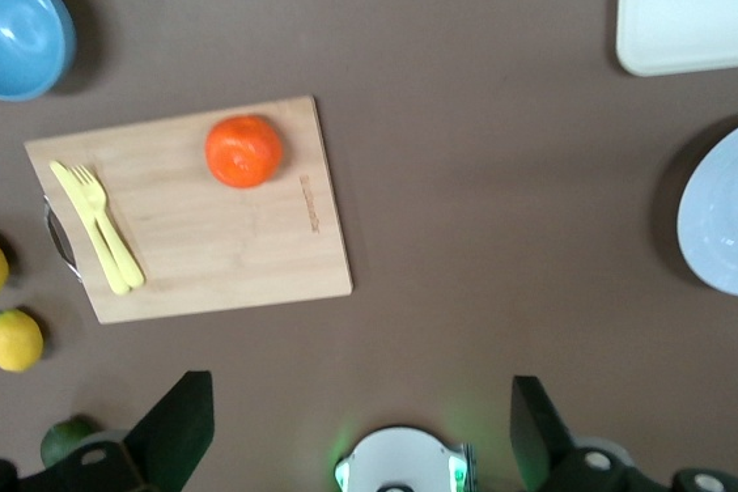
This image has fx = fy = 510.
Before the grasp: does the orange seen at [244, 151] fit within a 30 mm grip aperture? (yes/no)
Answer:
No.
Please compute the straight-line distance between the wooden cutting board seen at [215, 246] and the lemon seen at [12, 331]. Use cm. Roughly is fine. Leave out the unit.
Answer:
28
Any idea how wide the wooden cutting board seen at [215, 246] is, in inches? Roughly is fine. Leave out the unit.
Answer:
13
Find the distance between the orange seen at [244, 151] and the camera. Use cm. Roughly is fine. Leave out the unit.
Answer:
50
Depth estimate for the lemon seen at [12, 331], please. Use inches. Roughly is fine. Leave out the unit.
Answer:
25
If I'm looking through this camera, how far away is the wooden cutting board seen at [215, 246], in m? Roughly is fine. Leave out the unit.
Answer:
0.60
